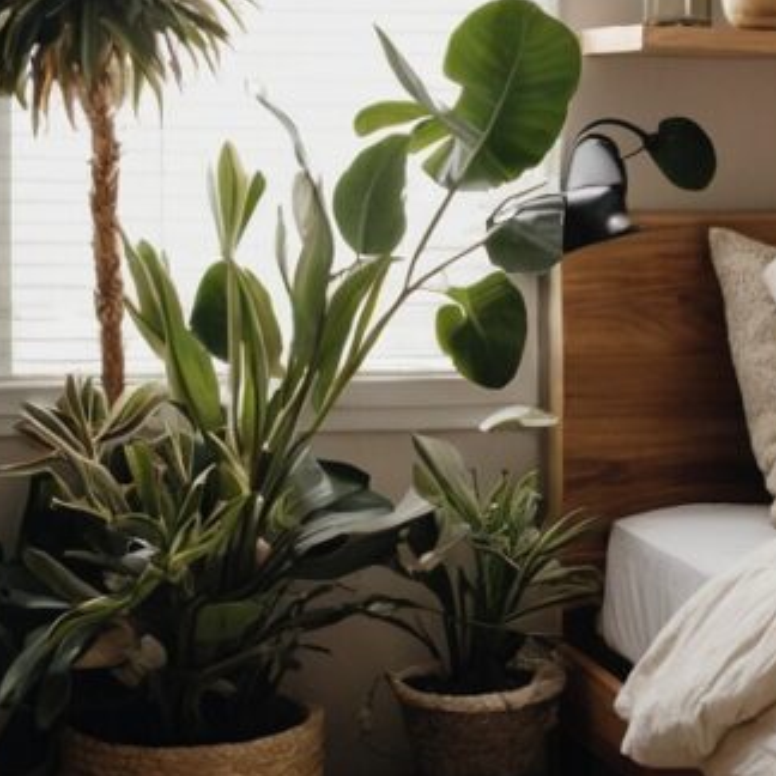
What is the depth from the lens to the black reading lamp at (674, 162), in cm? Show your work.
Edges: (560, 183), (713, 183)
Physical size parallel to the image plane ≈ 23.6 cm
Apparent size = 713 - 560 = 153 px
Focal length ≈ 2280 px
Distance from the camera = focal length · physical size / apparent size = 2280 · 23.6 / 153 = 351.7 cm
